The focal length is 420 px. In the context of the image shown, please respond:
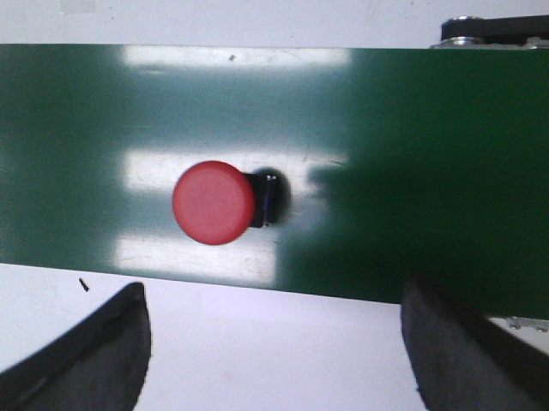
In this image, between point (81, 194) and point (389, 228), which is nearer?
point (389, 228)

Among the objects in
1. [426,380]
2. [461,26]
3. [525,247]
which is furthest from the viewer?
[461,26]

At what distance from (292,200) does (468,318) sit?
168 millimetres

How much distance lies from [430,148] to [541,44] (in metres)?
0.078

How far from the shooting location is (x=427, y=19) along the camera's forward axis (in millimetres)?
302

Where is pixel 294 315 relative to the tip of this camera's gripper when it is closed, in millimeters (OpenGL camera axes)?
(15, -62, -215)

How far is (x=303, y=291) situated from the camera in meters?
0.255

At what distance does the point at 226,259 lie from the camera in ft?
0.862

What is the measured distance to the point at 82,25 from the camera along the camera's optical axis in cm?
34.6

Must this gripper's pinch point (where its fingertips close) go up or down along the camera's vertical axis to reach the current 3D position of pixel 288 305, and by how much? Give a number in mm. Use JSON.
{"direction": "down", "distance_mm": 54}

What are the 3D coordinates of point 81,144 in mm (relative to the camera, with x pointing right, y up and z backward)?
(-123, 33, -276)

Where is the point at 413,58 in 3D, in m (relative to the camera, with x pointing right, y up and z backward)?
(0.079, 0.077, -0.238)

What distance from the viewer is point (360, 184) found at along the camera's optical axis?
0.809 ft

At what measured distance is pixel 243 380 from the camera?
34.0 cm

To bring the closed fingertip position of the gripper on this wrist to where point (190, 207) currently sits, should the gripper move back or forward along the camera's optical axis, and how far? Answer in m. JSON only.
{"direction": "forward", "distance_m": 0.054}

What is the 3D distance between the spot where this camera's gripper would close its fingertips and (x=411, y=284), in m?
0.035

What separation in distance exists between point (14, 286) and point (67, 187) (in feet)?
0.514

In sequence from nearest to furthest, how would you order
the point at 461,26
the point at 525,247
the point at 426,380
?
the point at 426,380 < the point at 525,247 < the point at 461,26

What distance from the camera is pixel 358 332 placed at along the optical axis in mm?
323

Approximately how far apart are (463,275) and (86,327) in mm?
210

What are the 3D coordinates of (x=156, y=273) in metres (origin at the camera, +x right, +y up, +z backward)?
(-0.074, -0.050, -0.271)

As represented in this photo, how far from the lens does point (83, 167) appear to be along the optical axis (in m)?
0.276

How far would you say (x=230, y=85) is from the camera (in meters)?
0.256

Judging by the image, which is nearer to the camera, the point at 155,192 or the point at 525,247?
the point at 525,247

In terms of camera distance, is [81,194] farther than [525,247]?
Yes

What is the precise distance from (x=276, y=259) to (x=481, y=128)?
0.138 metres
